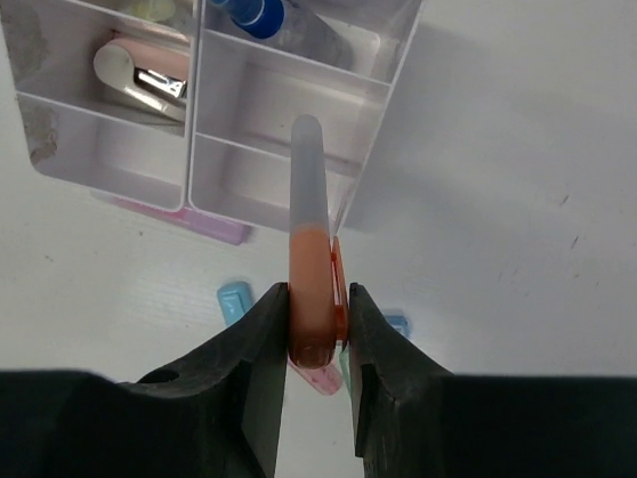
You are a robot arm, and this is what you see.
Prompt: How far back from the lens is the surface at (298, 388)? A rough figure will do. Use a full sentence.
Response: The image puts the surface at (298, 388) at a depth of 384 millimeters.

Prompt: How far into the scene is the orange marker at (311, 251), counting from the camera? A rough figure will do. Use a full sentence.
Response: From the viewpoint of this photo, the orange marker at (311, 251) is 144 millimeters away.

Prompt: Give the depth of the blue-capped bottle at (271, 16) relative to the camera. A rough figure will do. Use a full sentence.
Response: The z-distance from the camera to the blue-capped bottle at (271, 16) is 216 millimeters.

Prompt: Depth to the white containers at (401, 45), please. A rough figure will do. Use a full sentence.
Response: Looking through the camera, the white containers at (401, 45) are about 218 millimeters away.

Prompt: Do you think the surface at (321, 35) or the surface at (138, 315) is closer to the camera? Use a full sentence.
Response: Between the surface at (321, 35) and the surface at (138, 315), the one more in the foreground is the surface at (321, 35).

